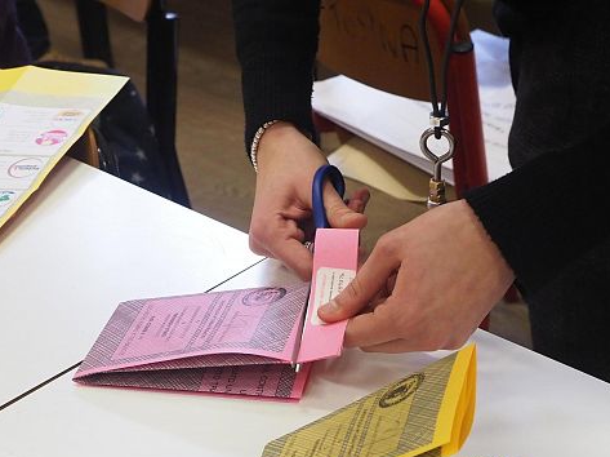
- How far apart, point to point, are the pink paper on table at pixel (226, 335) and the scissors at pixel (317, 222)?
- About 0.4 ft
- How far apart, point to point, are the spot at (275, 194) and the spot at (160, 382)?
- About 0.6 ft
- How far apart, point to point, are the spot at (274, 424) and the spot at (577, 17)?
- About 1.4 ft
- Range to the pink paper on table at pixel (226, 335)?
- About 3.8 ft
- Is the scissors at pixel (317, 222) less than 2 ft out from the lens?
- No
- Is the spot at (577, 17) more distant from the camera than 6 ft?
- No
